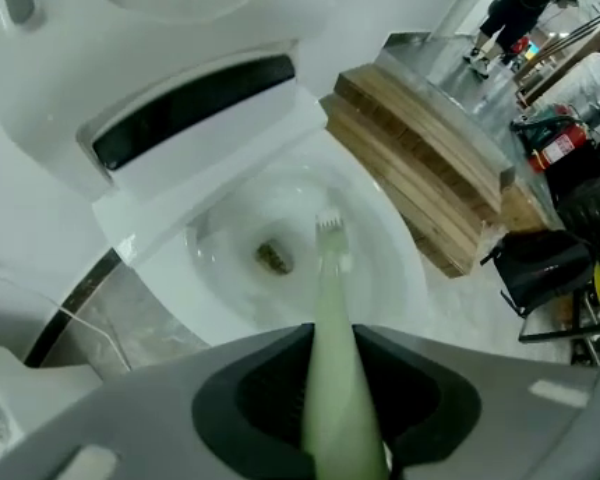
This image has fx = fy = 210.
How far does the white ceramic toilet bowl at (215, 243) lie from the point of view of this shot?
1: 65.3 cm
2: 40.0 cm
2
What is the Euclidean distance between the white ceramic toilet bowl at (215, 243) and the spot at pixel (377, 193)?
1: 20.2 cm
2: 31.9 cm
2
What is the range offset of the spot at pixel (260, 215) behind the spot at pixel (214, 138)?
1: 5.8 cm
2: 22.2 cm
3: 14.2 cm
4: 9.1 cm
2
Depth check: is the spot at pixel (525, 260) in front of the spot at pixel (154, 147) from the camera's point of view?
1: Yes
2: No
2
Next, the distance between the spot at pixel (214, 138) and the spot at pixel (260, 215).
1: 23.5 cm
2: 45.5 cm
1
